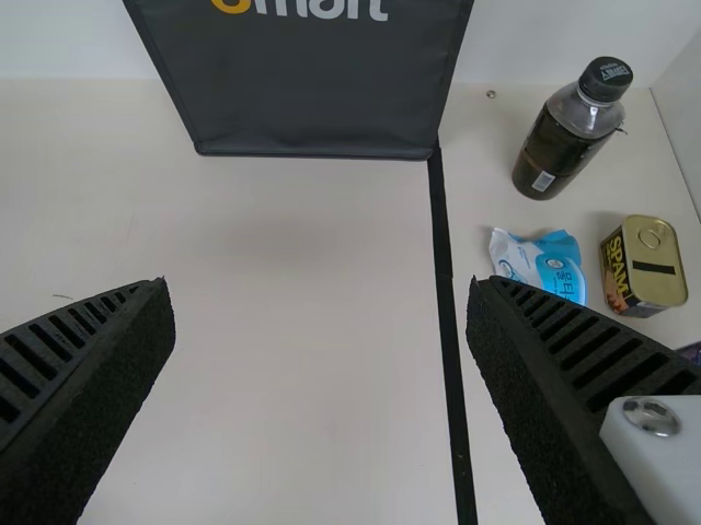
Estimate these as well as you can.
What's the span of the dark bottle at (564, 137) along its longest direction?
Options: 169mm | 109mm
169mm
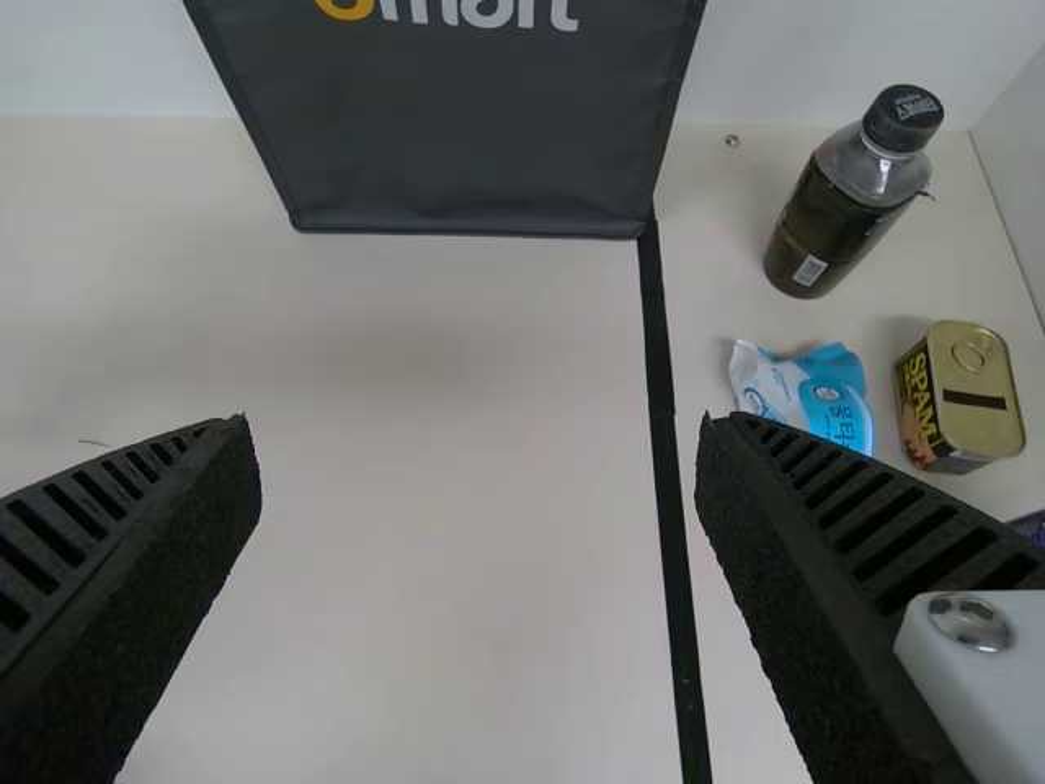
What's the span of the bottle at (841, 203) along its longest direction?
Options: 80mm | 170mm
170mm
